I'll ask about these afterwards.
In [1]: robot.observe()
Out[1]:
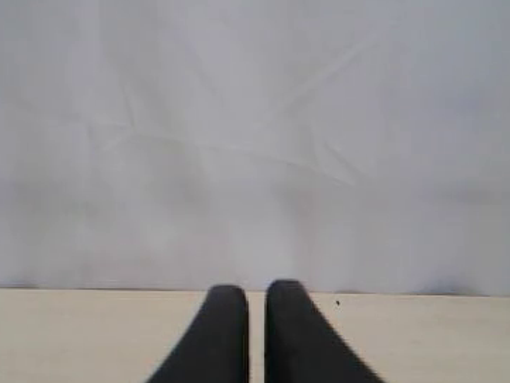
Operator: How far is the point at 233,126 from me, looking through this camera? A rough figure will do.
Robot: around 69 cm
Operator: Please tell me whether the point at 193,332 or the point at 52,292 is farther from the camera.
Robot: the point at 52,292
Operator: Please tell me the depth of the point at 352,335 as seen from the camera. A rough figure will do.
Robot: around 67 cm
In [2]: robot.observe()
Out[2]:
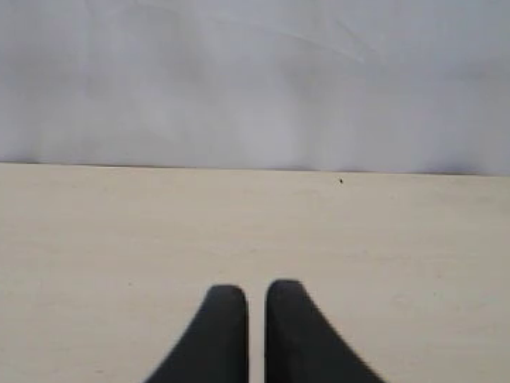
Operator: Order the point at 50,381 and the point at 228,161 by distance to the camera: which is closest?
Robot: the point at 50,381
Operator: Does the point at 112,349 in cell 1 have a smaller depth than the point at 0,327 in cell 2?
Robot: no
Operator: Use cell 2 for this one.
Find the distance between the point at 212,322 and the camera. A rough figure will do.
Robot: around 10 cm
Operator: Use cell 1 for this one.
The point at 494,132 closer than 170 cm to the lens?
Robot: yes
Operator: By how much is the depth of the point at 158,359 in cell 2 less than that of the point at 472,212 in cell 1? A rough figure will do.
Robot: 28 cm
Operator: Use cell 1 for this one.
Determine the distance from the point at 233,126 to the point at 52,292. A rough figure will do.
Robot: around 26 cm
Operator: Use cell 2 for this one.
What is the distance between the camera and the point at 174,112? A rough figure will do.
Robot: around 71 cm
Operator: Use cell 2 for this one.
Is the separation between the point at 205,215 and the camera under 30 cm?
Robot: no
